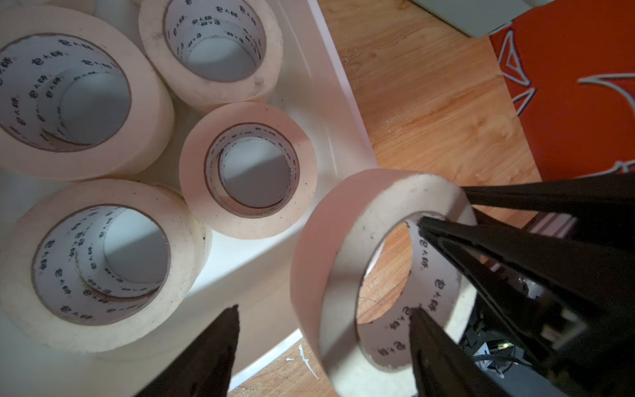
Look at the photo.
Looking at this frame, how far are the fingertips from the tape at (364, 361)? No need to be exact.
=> About 4 cm.
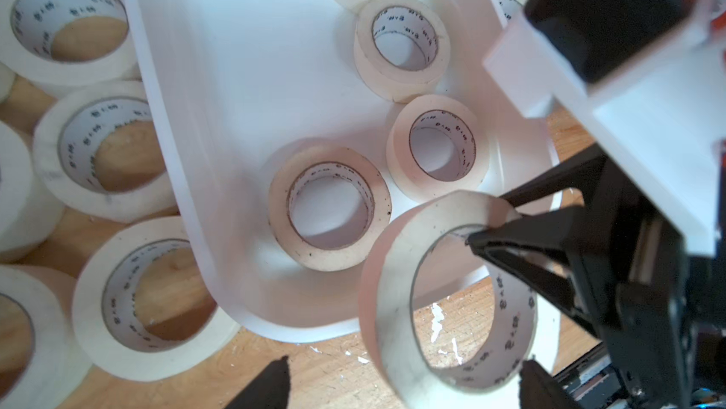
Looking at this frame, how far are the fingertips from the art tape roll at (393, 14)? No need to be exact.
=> About 37 cm.
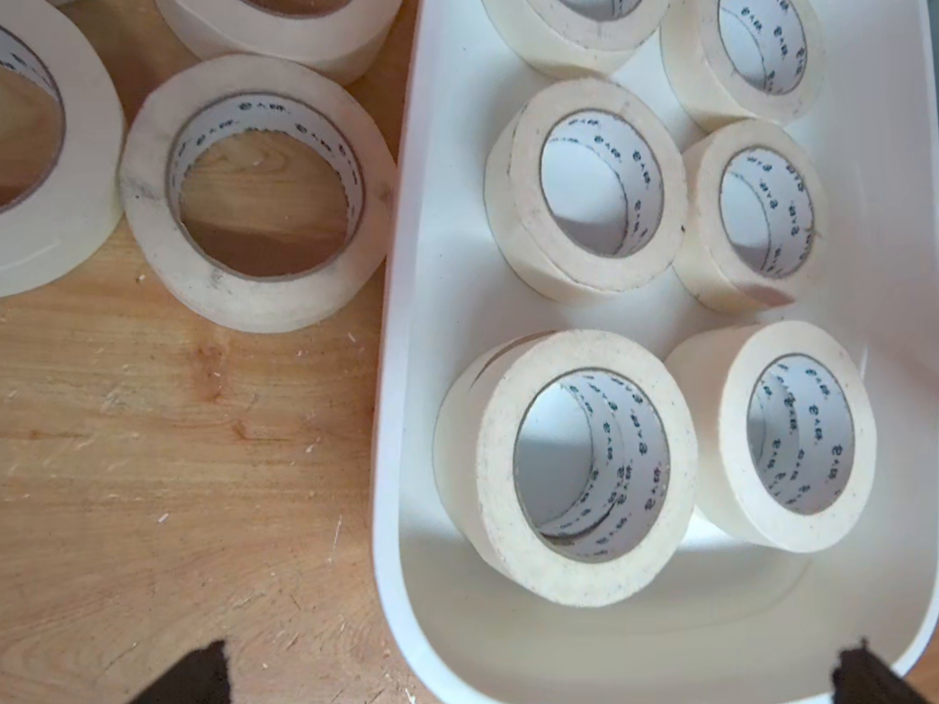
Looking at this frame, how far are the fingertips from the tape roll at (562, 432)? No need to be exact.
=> About 25 cm.
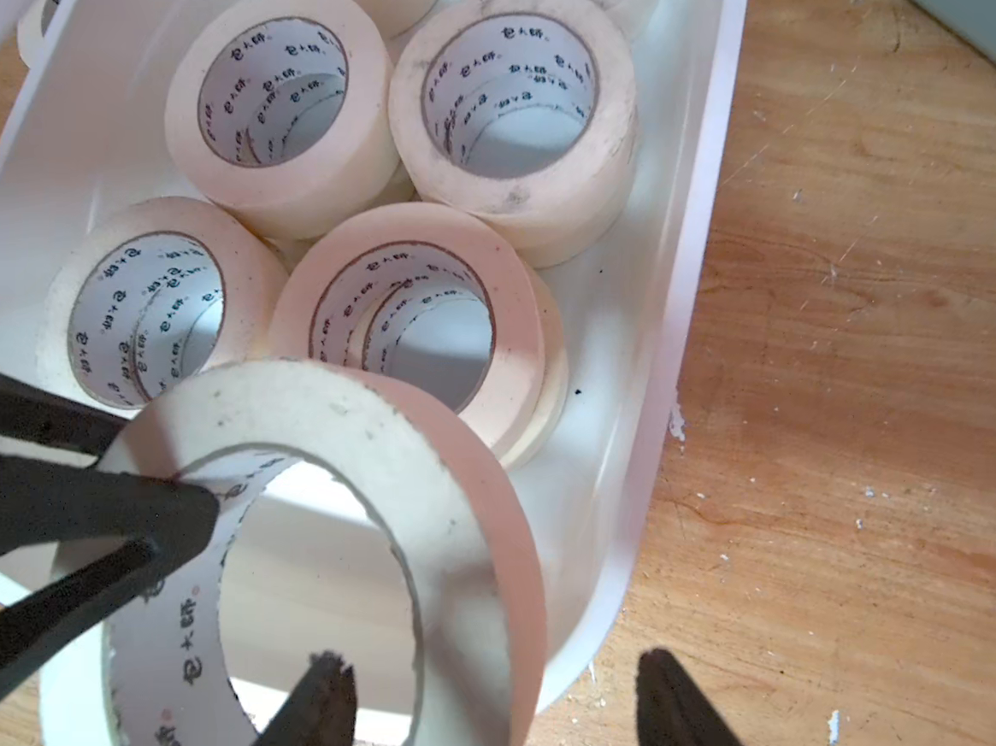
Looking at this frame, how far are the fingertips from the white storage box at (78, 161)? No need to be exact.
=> About 36 cm.
